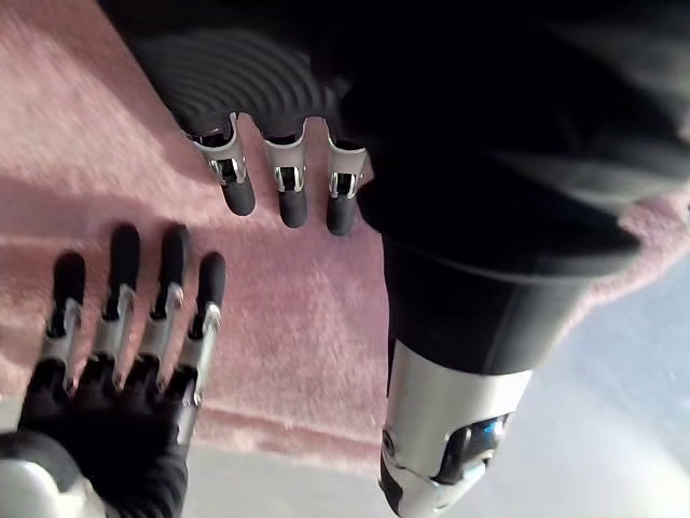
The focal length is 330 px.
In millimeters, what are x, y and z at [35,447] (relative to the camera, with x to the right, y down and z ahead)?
(-67, 38, 68)

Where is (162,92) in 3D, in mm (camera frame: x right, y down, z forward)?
(-45, -41, 77)

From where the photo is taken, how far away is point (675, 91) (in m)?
0.044

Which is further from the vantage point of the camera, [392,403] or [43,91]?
[43,91]

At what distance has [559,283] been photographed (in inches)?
2.18

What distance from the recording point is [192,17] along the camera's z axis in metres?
0.054

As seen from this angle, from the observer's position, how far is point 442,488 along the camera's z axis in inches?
3.58

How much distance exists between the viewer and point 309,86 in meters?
0.071

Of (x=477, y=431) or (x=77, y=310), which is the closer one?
(x=477, y=431)

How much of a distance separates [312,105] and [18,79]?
12.8cm

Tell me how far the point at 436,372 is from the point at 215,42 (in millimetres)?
79

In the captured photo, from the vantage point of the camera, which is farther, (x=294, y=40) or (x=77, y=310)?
(x=77, y=310)

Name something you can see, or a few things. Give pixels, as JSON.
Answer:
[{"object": "towel", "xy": [314, 323]}]

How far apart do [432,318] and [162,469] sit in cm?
11.6

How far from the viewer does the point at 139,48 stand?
6.4 cm

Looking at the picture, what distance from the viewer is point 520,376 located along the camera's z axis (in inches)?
2.77

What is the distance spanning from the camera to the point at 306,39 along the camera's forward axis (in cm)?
6.0

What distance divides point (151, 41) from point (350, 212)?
4.02 inches
